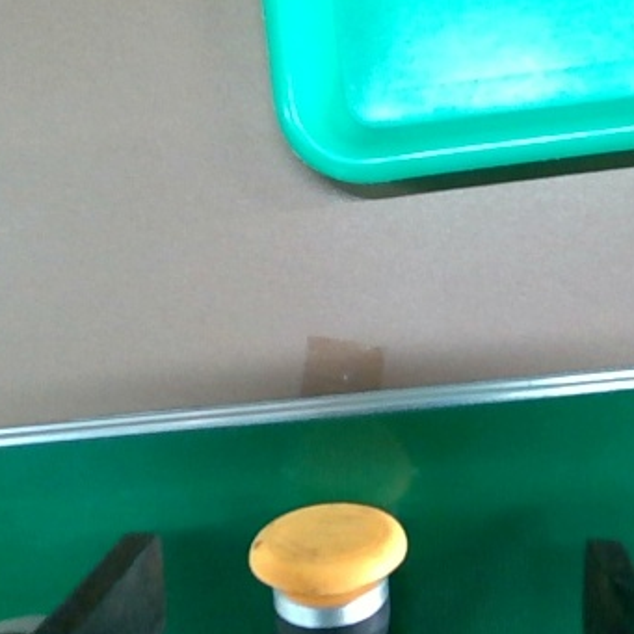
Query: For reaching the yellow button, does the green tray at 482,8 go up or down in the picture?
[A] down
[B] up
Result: [A] down
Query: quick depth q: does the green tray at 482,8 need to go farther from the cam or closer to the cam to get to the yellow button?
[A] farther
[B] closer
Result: [B] closer
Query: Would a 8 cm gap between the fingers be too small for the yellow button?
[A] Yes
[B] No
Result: [B] No
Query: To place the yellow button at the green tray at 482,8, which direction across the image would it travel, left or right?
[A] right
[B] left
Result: [A] right
